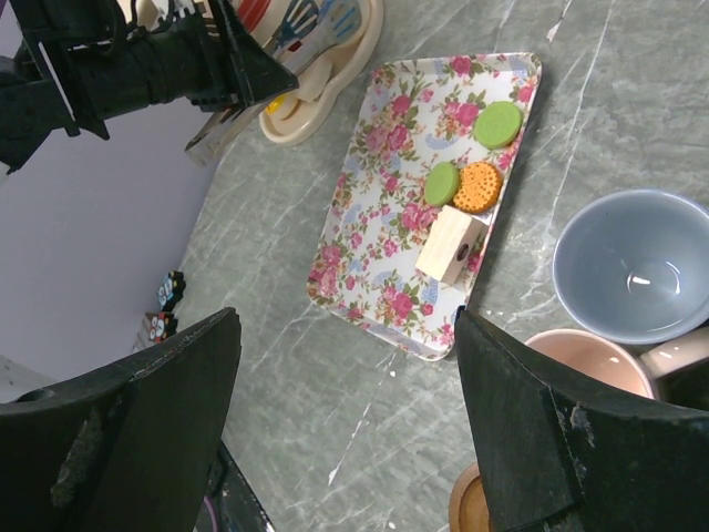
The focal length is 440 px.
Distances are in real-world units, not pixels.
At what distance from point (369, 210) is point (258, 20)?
23.9 cm

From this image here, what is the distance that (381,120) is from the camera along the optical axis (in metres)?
0.516

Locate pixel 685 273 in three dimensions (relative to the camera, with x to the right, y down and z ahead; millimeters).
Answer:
(207, 6, 277)

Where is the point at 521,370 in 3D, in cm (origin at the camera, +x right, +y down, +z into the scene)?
(3.3, 2.2, 9.0)

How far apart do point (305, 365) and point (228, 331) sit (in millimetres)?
415

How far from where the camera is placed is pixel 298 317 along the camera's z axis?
558mm

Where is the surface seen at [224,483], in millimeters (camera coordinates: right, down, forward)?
(-192, 305, 600)

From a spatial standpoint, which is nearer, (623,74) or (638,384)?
(638,384)

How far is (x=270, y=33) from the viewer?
47.6 cm

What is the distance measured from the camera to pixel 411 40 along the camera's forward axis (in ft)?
1.671

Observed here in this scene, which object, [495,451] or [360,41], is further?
[360,41]

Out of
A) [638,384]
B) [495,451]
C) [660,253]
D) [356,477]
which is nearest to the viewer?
[495,451]

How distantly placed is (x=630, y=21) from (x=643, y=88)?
0.062 m

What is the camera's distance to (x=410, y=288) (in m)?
0.446

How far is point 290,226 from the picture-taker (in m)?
0.601

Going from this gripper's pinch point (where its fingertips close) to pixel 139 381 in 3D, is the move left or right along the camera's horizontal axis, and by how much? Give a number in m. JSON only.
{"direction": "left", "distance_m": 0.038}

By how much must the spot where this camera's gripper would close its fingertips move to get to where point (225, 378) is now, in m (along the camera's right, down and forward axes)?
(-0.036, 0.016, -0.017)

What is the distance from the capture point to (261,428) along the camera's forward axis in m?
0.572

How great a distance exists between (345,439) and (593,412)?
0.449 metres

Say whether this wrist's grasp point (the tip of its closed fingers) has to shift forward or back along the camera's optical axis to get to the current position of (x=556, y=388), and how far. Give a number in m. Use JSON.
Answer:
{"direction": "back", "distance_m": 0.070}

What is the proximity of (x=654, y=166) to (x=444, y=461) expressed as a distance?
29.8 cm

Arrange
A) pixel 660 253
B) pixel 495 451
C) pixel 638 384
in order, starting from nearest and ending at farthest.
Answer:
pixel 495 451 < pixel 638 384 < pixel 660 253

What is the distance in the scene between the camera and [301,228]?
585 millimetres

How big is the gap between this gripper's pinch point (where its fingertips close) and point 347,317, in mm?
336

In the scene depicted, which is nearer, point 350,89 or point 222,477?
point 350,89

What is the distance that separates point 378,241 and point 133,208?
1.651 feet

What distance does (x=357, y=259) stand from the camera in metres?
0.503
